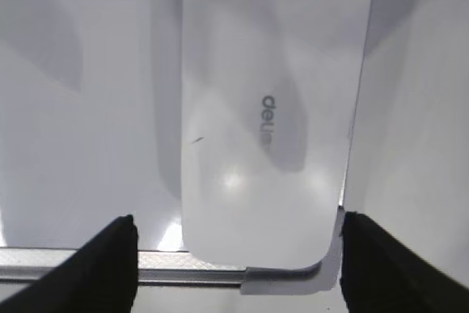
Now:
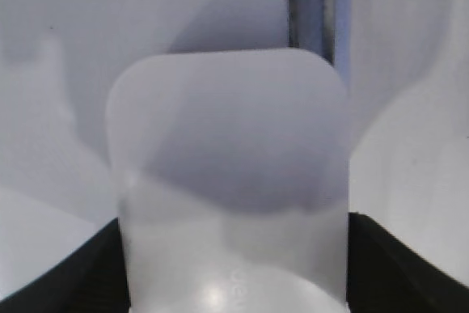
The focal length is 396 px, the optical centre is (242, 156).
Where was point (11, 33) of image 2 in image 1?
out of view
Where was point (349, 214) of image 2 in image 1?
on the gripper
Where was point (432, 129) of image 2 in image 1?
[441, 40]
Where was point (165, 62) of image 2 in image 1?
out of view
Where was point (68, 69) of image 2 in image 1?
out of view
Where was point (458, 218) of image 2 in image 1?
[455, 127]
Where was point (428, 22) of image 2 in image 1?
out of view
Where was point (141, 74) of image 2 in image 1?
out of view
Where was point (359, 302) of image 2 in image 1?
on the gripper
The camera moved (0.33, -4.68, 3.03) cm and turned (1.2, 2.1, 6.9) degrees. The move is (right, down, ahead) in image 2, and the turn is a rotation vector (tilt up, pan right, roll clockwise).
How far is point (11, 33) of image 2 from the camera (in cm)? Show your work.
Match in image 1: out of view, so can't triangulate
Depth ~ 12.5 cm
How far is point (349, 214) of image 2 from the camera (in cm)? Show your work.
Match in image 1: it moves with the camera, so can't triangulate
Depth ~ 11.4 cm
